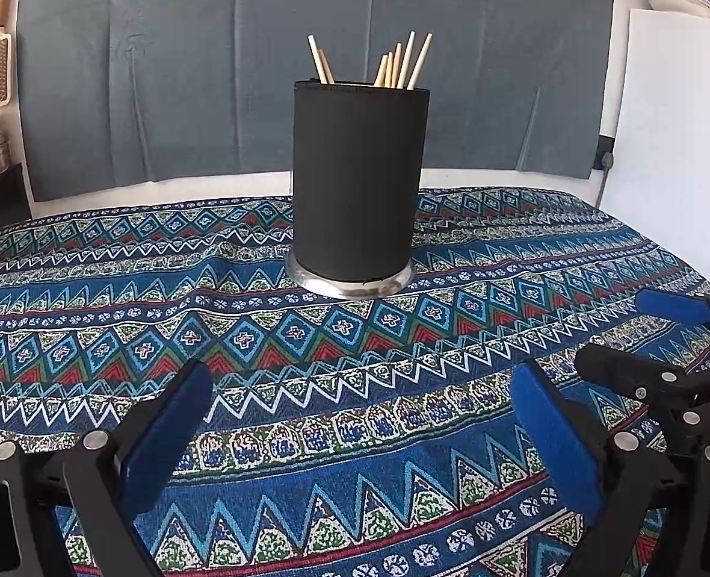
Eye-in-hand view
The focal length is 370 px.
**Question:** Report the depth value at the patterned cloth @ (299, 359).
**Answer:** 24.1 cm

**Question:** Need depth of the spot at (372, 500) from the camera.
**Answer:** 16.0 cm

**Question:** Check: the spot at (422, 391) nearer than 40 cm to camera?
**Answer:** yes

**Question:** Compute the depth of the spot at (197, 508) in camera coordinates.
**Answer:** 14.4 cm

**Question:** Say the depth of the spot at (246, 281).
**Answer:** 31.3 cm

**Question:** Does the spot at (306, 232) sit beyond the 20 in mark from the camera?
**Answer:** no

